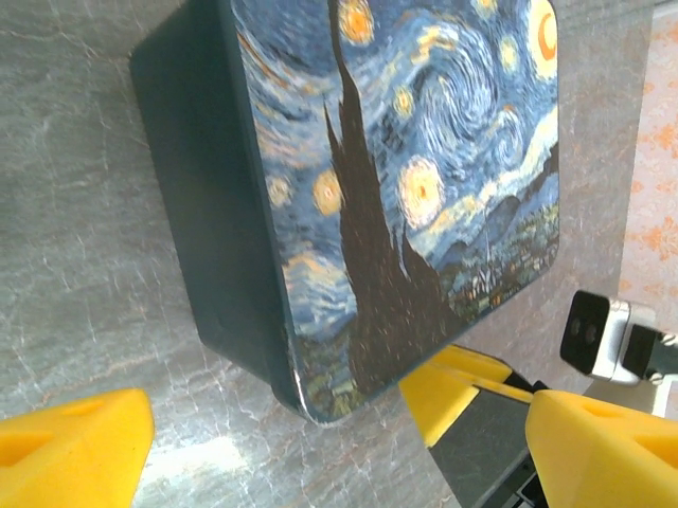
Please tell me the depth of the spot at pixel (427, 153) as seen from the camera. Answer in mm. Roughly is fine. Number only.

137

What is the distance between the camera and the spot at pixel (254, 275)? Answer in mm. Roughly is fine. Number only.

112

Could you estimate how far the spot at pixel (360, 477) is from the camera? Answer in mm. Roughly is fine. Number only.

246

